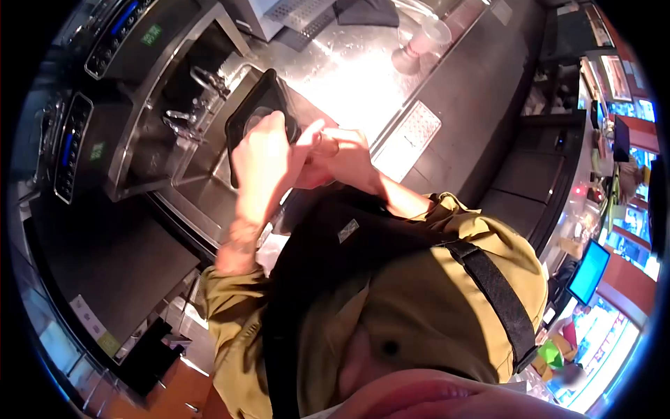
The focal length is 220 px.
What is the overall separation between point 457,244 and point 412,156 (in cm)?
125.1

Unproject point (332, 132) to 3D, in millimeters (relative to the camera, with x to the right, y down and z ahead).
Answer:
(-8, -112, 296)

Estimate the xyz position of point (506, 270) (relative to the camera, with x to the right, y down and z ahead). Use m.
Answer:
(0.163, 0.058, 0.155)

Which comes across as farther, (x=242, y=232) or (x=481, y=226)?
(x=242, y=232)

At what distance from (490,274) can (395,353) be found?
0.116 metres

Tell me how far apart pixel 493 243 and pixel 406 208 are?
17.4 cm

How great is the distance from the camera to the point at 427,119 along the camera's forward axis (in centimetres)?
132.3

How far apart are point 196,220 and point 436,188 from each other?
1353 millimetres

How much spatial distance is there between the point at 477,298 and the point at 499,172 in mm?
1675

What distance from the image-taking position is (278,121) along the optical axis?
235 mm

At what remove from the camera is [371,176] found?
0.312m

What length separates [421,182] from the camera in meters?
1.349

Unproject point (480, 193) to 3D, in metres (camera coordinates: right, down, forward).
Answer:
(1.078, -0.132, 1.373)

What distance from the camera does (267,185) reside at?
9.28 inches

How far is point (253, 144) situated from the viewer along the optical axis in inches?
8.82

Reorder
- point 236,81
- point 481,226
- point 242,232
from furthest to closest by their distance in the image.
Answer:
point 236,81
point 242,232
point 481,226

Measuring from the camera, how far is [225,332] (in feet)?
0.678

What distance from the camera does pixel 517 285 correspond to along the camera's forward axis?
13.9cm

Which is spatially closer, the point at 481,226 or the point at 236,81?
the point at 481,226

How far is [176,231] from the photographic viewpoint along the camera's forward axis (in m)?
0.553

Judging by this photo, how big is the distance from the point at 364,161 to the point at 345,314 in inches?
8.40

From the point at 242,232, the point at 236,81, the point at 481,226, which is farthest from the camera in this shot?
the point at 236,81
